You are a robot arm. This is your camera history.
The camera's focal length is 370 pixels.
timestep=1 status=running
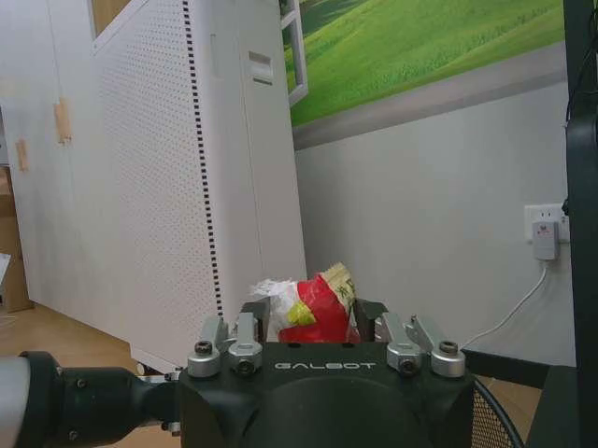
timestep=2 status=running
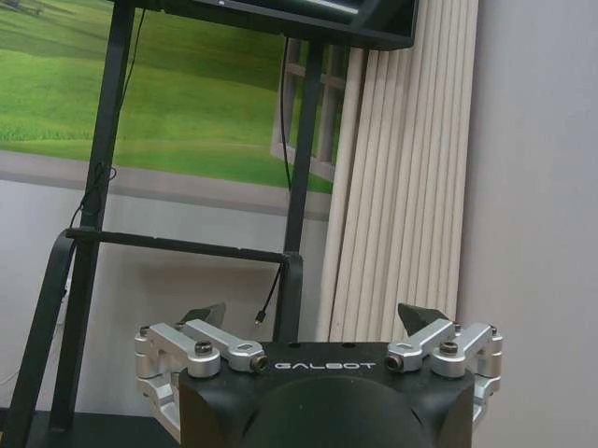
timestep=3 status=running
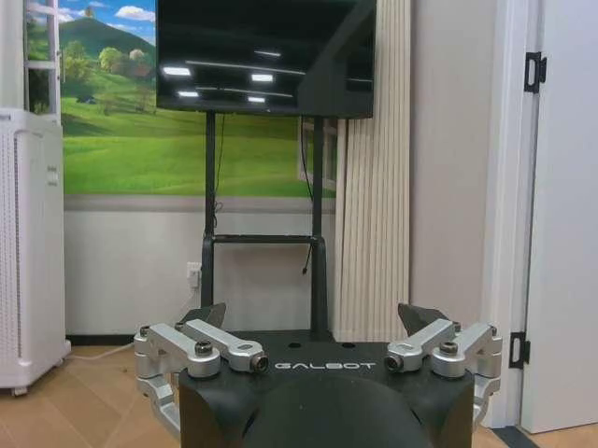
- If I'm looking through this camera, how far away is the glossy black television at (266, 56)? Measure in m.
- About 1.60 m.
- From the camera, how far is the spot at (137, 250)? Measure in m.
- Roughly 1.86 m from the viewpoint.
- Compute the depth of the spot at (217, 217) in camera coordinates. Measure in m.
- Its depth is about 1.88 m.
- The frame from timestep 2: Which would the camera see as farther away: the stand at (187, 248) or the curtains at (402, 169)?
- The curtains, it's more distant.
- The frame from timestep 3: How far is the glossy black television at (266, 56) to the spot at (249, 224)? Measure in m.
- They're about 0.80 m apart.
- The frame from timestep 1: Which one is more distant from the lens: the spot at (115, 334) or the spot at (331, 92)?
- The spot at (115, 334) sits farther back.
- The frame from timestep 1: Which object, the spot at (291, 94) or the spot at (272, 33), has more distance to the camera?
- It would be the spot at (291, 94).
